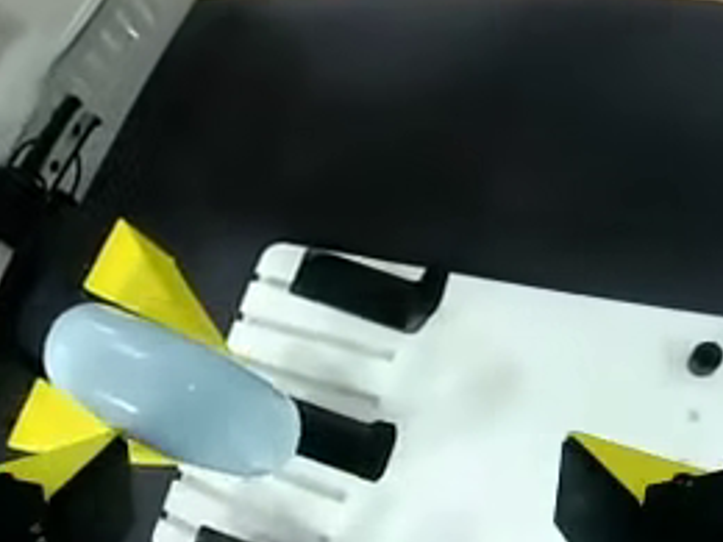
How far is the case at (171, 390) from me, looking through this camera (centimetres)? Number only.

11.0

How far off is pixel (443, 120) from whoever took this picture (centimetres)? Number only.

28.3

What's the camera depth reading for pixel (104, 18) (centimetres)? Number only.

33.5

Can you measure pixel (699, 512) to the case at (171, 390) (centimetres)? Number only.

9.4

Determine the additional camera distance of pixel (385, 151) over pixel (688, 273). Give it in centimetres. Number only.

7.7

How far is pixel (699, 512) from me, looking through this camera (centimetres)? Number only.

6.6

Work out how far pixel (390, 398) is from the camera's viewpoint. Give it in centimetres. Number only.

22.8

how far apart pixel (390, 398) and pixel (688, 273)
Give it in centimetres. Number only.

13.0

